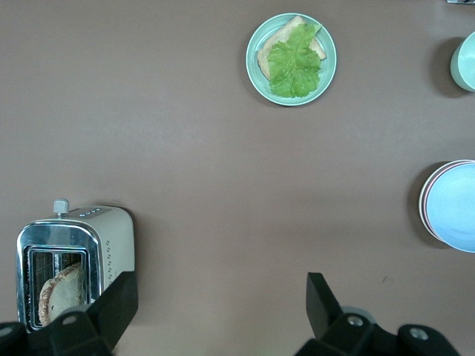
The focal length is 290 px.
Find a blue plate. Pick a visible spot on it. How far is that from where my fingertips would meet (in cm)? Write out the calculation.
Where the fingertips would meet: pixel (221, 289), depth ≈ 16.4 cm
Blue plate: pixel (450, 196), depth ≈ 66.6 cm
Forward = object depth - fingertip depth = 66.6 - 16.4 = 50.2 cm
Right of the fingertips ≈ 50.3 cm
Down from the fingertips ≈ -2.6 cm
Distance = √(forward² + right² + down²) = √(50.2² + 50.3² + (-2.6)²) = 71.1 cm
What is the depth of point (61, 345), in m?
0.089
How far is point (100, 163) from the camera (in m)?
0.672
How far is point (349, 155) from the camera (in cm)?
67.2
